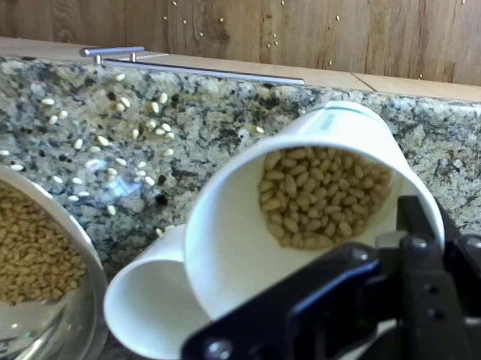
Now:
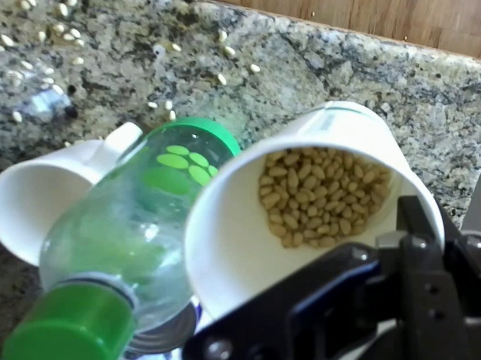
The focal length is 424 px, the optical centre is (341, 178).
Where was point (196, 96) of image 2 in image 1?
hidden
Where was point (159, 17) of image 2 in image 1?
[243, 104]
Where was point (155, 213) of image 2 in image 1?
hidden
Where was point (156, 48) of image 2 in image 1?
[240, 132]
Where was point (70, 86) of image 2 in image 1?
[161, 176]
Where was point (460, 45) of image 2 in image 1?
[474, 77]
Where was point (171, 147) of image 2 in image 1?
hidden
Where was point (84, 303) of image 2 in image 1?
out of view
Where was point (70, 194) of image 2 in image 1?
[166, 279]
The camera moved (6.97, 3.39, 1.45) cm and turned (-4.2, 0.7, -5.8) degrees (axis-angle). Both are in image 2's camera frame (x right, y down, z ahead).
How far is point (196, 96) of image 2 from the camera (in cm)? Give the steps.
Same point in image 1: hidden, so can't triangulate
Depth by eye ≈ 38.5 cm
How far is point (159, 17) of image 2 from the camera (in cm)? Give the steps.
Same point in image 1: (243, 104)
Lens distortion: small
With the camera's turn undone = (243, 104) rotated by (4.2, -0.7, 5.8) degrees = (246, 61)
Parallax in x = 246 - 159 = 87 px
Pixels from centre = 246 - 341 = -95 px
Depth = (focal length * move right - pixels from centre * move ahead) / parallax = (424 * 6.97 - (-95) * 1.45) / 87 = (2955.28 - (-137.75)) / 87 = 3093.03 / 87 = 35.6 cm
